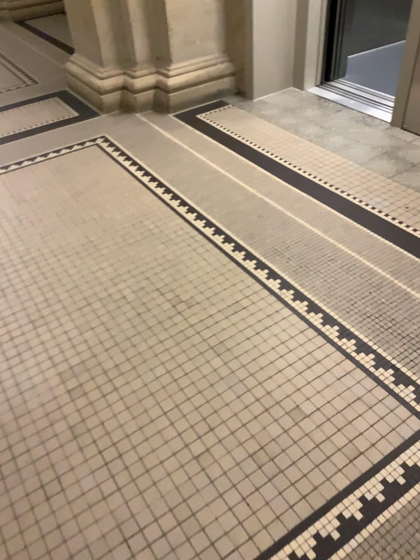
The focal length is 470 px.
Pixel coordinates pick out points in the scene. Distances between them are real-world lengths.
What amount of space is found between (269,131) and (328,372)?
1.93 m

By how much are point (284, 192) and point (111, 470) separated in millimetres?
1607

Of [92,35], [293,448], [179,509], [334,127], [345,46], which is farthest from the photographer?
[345,46]

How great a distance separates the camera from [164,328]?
175cm

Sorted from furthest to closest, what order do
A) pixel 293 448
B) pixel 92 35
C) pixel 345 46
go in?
pixel 345 46
pixel 92 35
pixel 293 448

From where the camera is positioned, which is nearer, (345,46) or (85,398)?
(85,398)

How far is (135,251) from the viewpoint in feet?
6.94

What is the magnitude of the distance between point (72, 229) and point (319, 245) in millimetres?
1178

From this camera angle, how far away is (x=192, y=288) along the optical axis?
1903 millimetres

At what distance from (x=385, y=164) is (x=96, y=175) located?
5.33 feet

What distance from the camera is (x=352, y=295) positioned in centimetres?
181

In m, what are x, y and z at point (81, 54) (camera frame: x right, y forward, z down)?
(-0.95, 3.46, -1.62)

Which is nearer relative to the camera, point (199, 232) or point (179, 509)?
point (179, 509)

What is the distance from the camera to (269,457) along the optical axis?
1330 mm

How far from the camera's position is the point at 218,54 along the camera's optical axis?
3.38 metres

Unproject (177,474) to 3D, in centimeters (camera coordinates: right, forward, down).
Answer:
(-9, 131, 56)

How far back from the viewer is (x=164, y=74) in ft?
10.7

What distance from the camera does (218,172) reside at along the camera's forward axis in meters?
2.62

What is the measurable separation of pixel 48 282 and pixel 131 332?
0.50 m

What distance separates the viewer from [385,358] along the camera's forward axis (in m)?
1.56

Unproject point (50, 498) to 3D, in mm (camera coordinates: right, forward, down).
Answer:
(-436, 1287, 617)

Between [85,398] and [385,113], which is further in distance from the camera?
[385,113]

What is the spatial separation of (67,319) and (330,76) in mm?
3171
